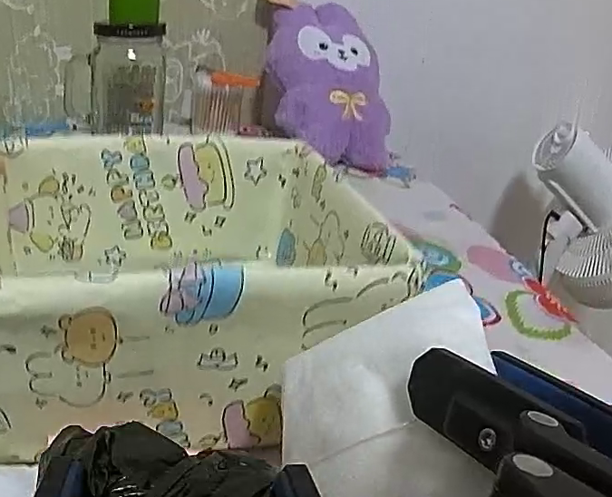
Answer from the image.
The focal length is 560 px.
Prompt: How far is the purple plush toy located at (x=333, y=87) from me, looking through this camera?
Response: Approximately 0.601 meters

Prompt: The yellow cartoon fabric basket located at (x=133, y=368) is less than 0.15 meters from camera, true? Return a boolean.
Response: False

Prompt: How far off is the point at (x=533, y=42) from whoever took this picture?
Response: Approximately 0.809 meters

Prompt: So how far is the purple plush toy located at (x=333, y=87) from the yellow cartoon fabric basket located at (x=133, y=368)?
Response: Approximately 0.476 meters

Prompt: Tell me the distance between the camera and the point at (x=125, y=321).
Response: Approximately 0.177 meters

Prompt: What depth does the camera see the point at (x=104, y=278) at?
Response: Approximately 0.172 meters

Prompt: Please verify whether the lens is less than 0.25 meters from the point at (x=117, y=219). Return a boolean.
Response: False

